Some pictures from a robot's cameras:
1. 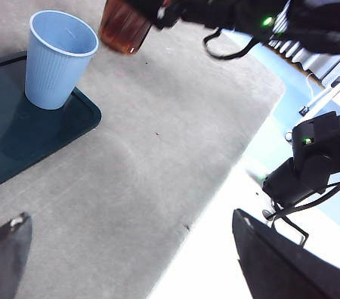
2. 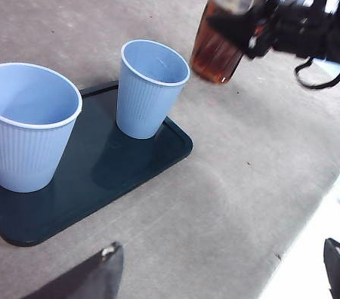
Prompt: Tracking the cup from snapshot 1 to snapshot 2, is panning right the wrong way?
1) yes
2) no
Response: 2

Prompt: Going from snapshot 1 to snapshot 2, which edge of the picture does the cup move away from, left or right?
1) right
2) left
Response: 2

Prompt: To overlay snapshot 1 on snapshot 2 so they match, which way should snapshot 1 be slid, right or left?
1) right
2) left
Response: 1

